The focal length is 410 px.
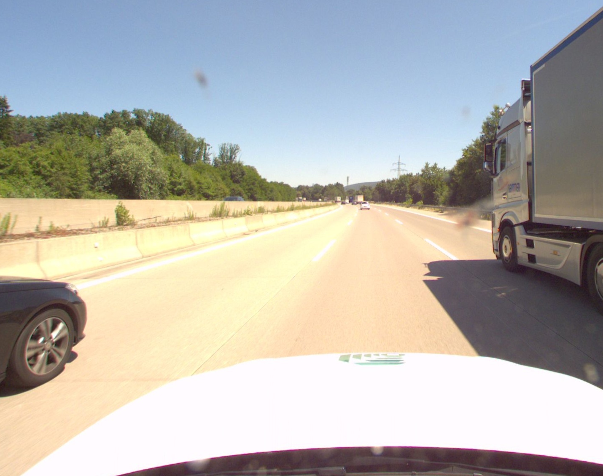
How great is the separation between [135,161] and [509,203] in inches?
2039

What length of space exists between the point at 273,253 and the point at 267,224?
14.4 m

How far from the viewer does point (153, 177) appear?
57.8m

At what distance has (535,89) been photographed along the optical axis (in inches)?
263

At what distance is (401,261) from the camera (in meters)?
10.3

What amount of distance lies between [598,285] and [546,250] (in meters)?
1.61

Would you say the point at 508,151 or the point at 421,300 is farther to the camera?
the point at 508,151

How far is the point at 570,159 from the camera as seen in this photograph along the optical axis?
5.37 metres

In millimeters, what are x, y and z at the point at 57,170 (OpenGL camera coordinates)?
(-23708, 6816, -44537)

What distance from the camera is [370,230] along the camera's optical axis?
22.4 meters

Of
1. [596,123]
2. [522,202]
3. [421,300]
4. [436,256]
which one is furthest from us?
[436,256]

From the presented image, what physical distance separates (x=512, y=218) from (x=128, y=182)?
177ft

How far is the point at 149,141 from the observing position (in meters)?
56.7

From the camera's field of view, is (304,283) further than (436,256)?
No

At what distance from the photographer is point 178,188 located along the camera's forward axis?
72.3 m

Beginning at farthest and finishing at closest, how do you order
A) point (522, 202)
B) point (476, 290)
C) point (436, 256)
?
point (436, 256) → point (522, 202) → point (476, 290)

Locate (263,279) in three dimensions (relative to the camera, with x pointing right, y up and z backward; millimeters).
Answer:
(-717, -812, -8622)

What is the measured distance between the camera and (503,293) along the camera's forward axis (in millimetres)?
6410

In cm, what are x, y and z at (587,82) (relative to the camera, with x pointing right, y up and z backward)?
(381, 203, -478)

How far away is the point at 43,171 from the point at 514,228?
148 ft

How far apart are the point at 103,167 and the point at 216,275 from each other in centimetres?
4950

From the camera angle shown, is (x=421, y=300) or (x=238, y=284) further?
(x=238, y=284)

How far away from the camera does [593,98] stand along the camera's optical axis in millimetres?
4693
